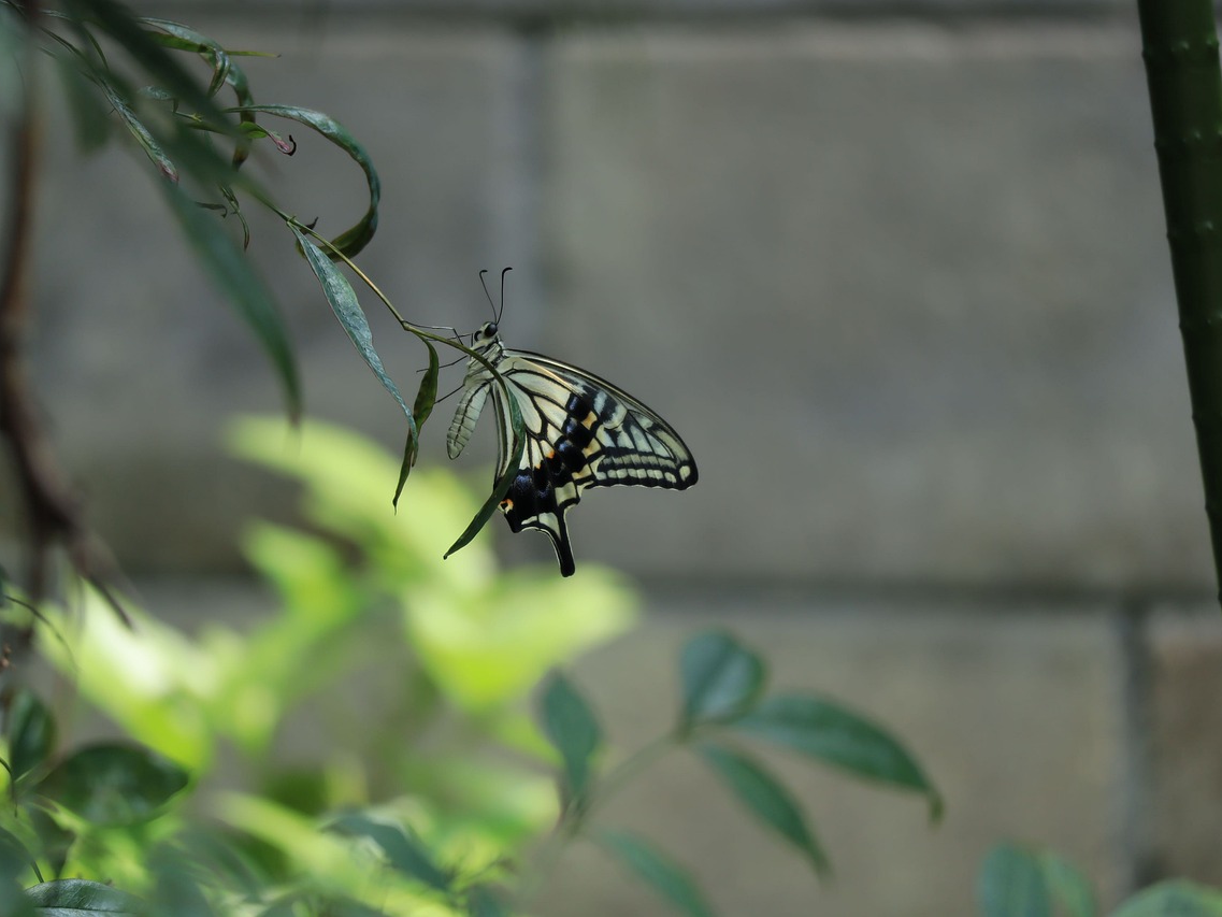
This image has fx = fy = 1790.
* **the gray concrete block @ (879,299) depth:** 592mm
